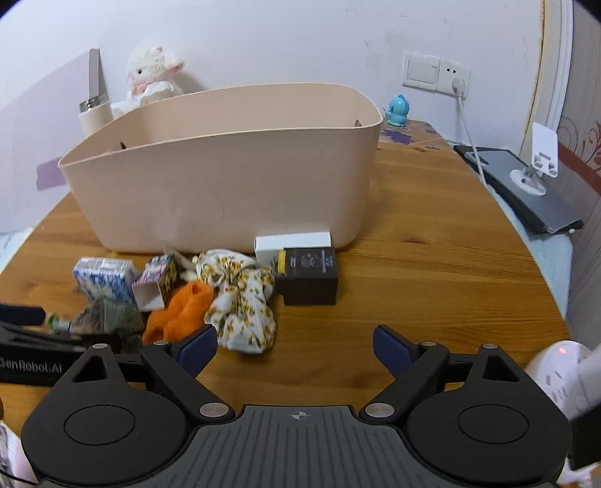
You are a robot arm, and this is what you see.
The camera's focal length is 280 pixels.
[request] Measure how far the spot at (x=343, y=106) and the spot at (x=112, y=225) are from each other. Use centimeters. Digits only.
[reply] 27.7
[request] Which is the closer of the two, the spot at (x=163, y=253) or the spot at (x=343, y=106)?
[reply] spot at (x=163, y=253)
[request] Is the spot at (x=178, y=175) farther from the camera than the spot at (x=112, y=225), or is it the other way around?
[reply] spot at (x=112, y=225)
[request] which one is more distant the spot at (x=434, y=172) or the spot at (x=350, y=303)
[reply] spot at (x=434, y=172)
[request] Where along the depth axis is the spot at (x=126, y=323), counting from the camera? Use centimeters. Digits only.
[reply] 17.4
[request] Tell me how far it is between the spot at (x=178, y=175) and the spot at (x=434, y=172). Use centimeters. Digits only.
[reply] 35.2
